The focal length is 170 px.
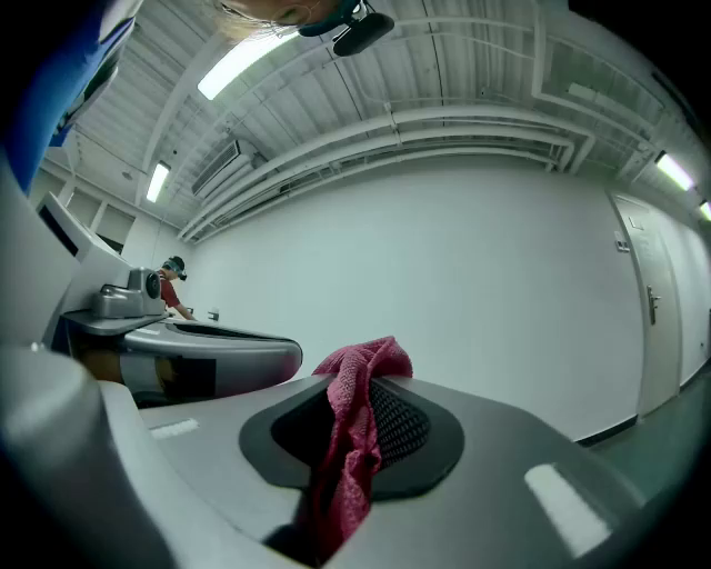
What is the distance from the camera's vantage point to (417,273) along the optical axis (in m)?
1.095

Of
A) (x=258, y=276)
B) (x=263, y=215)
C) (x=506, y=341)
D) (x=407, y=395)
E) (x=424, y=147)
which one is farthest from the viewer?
(x=263, y=215)

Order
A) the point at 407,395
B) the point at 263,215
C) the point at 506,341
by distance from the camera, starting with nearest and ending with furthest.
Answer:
the point at 407,395
the point at 506,341
the point at 263,215

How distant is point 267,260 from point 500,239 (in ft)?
7.003

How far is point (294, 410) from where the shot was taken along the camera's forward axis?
0.060 m

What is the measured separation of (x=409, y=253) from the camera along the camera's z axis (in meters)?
1.148

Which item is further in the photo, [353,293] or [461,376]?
[353,293]

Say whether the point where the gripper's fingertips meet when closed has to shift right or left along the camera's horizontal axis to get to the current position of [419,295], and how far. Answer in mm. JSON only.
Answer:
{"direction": "right", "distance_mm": 433}

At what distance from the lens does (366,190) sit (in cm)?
144.5

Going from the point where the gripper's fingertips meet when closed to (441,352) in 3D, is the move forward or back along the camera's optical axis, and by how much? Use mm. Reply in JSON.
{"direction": "forward", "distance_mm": 807}

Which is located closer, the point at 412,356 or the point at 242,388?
the point at 242,388

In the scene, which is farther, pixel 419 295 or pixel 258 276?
pixel 258 276

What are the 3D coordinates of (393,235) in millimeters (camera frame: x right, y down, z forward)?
(302, -396, 1230)

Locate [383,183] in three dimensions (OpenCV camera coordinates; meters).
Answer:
(0.272, -0.952, 1.392)

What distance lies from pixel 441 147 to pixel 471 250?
95.0 cm

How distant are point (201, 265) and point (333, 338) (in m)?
3.229

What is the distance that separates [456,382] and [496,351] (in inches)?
12.07

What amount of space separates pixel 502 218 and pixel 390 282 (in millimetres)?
986

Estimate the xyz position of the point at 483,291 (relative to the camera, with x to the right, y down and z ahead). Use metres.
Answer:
(0.817, 0.032, 0.902)

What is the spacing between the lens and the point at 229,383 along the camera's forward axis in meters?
0.075

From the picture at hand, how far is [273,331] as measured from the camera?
4.676ft

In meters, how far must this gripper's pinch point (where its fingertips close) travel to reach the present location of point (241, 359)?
0.064

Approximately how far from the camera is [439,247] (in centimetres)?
107.9

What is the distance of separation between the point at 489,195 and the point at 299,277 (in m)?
1.748

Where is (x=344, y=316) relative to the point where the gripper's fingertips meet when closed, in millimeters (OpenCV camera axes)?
(-63, 163, 1102)

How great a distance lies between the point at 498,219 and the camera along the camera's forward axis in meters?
0.951

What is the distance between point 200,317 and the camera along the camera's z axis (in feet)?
6.925
